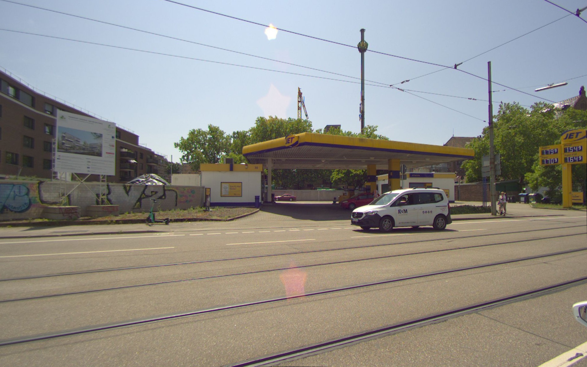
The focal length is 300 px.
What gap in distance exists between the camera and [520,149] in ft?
172

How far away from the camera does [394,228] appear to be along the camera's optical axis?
1246 cm

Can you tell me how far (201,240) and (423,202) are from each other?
9320 millimetres

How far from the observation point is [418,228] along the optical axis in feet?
43.0

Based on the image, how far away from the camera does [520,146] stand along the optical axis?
53588 millimetres

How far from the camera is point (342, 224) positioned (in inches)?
627

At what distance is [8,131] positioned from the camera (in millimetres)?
42409

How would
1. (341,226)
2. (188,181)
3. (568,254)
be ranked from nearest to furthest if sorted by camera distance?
1. (568,254)
2. (341,226)
3. (188,181)

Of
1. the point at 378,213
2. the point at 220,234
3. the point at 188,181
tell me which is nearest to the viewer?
the point at 220,234

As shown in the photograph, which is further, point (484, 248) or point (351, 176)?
point (351, 176)

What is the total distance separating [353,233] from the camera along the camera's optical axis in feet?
37.4

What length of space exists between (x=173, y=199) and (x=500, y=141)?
58512mm

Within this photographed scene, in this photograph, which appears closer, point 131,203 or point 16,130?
point 131,203

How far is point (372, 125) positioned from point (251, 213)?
56665mm

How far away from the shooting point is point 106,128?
57.2 feet

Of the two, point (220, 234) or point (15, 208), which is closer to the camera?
point (220, 234)

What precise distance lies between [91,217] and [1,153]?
1566 inches

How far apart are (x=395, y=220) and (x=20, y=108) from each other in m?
57.1

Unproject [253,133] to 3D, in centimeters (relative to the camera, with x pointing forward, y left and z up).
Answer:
(7010, 992, 1166)

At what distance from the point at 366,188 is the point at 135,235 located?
76.4ft

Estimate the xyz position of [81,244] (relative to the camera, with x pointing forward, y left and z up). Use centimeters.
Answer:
(894, 636, -167)

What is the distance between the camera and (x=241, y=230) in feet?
42.0

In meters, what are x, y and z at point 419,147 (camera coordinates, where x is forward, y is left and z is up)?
(25.73, -10.53, 3.11)
